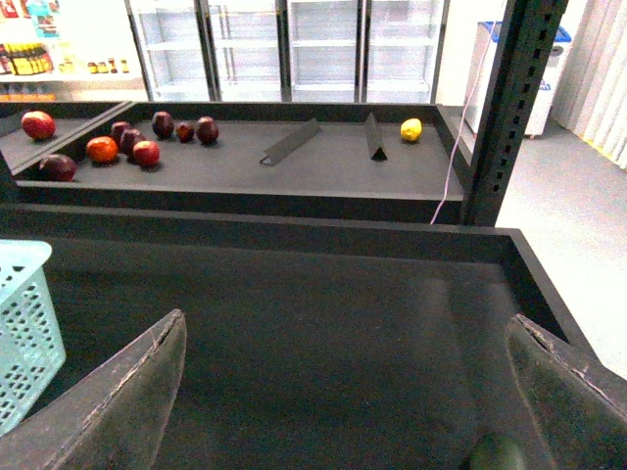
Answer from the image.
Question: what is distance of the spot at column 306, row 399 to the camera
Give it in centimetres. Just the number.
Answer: 53

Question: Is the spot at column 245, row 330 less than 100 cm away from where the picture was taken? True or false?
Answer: true

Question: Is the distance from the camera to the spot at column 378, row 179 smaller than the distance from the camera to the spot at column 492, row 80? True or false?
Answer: false

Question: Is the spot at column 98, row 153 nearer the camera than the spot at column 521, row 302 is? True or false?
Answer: false

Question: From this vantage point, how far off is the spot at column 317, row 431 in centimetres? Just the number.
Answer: 49

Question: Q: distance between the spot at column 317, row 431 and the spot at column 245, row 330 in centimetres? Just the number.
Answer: 20

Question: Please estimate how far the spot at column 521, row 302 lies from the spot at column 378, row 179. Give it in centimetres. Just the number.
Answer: 55

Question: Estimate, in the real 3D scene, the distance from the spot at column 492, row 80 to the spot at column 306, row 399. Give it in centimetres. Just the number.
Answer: 60

